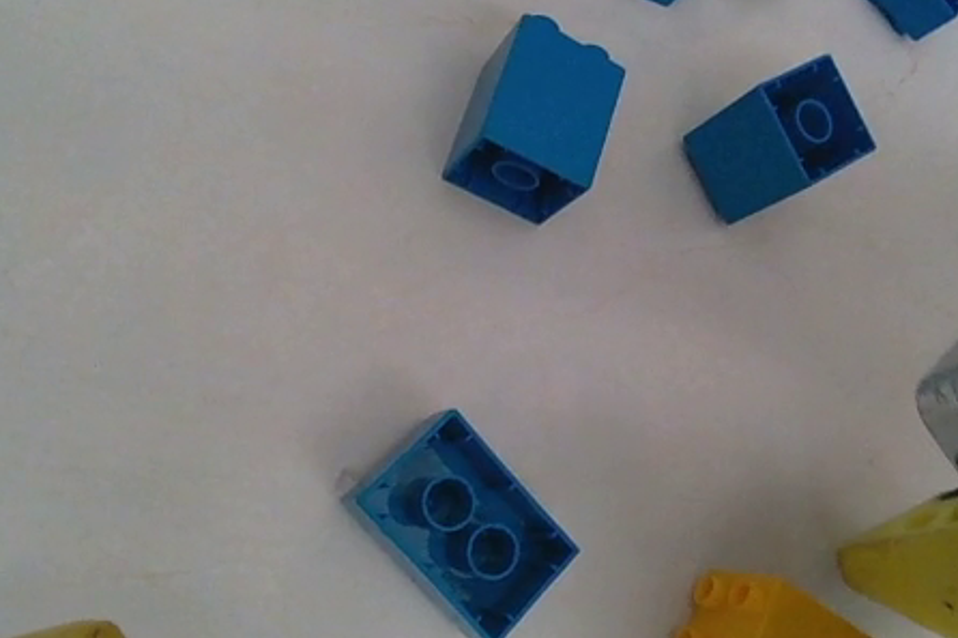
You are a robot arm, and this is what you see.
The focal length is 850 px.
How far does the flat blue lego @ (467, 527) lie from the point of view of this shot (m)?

It's about 0.200 meters away.

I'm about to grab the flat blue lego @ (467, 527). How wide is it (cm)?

Roughly 3.2 centimeters.

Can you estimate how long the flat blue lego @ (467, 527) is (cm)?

It's about 4.9 centimeters long.

